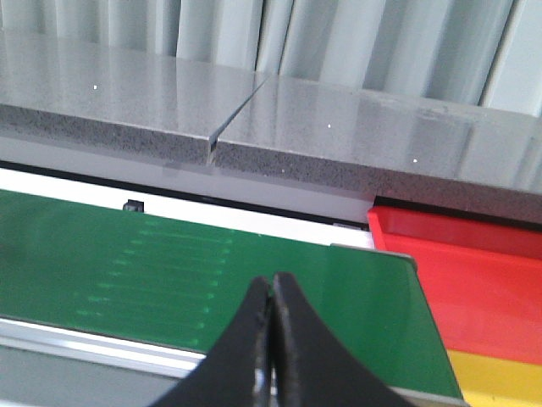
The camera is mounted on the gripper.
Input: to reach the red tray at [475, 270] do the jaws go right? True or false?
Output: True.
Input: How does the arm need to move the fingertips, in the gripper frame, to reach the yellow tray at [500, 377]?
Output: Right: 17.6 centimeters, down: 17.5 centimeters, forward: 15.2 centimeters.
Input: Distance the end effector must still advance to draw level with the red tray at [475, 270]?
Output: Approximately 32.8 centimeters.
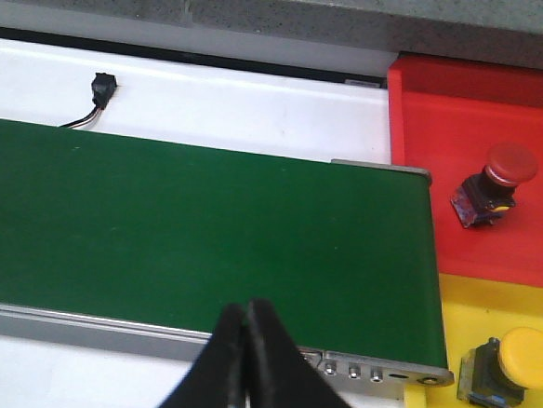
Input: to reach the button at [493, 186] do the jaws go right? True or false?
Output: True.
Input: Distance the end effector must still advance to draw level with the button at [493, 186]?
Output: Approximately 24.4 centimeters.
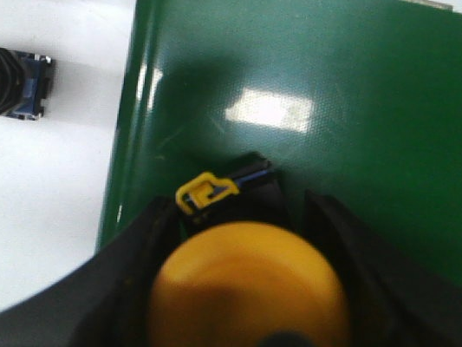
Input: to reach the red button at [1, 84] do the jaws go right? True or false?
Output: False.
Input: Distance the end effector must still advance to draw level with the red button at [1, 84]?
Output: Approximately 6.2 centimeters.
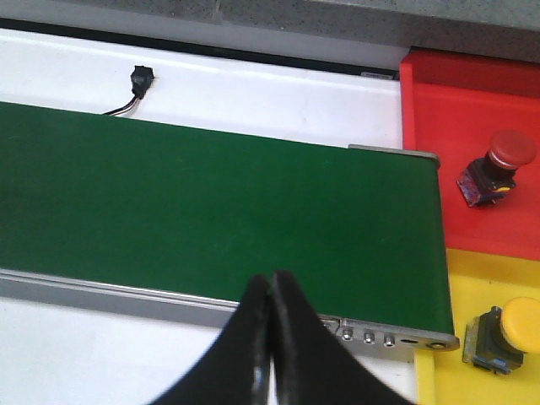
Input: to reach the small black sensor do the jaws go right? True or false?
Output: False.
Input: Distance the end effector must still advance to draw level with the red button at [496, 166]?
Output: Approximately 24.1 centimeters.
